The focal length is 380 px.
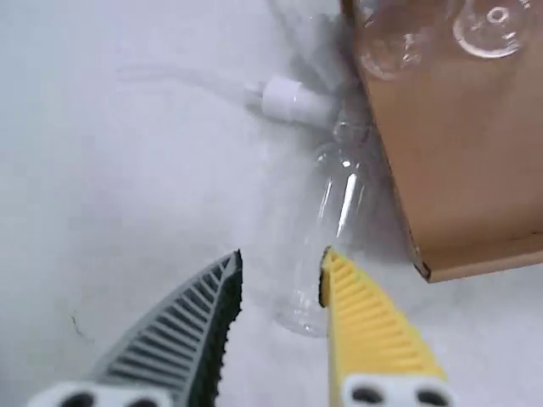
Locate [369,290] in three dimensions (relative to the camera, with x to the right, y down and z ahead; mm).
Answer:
(31, 26, 113)

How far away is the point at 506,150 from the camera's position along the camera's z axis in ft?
0.64

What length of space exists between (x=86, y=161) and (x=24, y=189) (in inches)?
1.94

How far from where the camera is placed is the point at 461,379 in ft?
0.66

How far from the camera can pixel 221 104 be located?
22.9cm

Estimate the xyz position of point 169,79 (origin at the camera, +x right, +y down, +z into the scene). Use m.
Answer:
(-0.058, -0.074, 0.235)

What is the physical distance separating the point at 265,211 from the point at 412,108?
0.316 feet

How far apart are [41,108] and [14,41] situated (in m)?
0.05

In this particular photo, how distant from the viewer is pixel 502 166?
0.20 metres

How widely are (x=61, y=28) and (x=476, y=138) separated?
0.26 m

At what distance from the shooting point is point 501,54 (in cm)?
19.7

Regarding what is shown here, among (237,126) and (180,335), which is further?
(237,126)

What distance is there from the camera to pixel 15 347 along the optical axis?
0.26 m

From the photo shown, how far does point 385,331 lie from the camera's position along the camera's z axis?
0.10m

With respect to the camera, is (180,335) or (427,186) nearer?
(180,335)

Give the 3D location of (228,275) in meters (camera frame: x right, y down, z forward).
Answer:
(-0.011, 0.023, 0.116)

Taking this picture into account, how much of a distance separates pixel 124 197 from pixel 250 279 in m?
0.10

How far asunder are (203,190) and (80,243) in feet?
0.29

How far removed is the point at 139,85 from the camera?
24.0cm

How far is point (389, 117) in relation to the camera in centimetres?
20.7
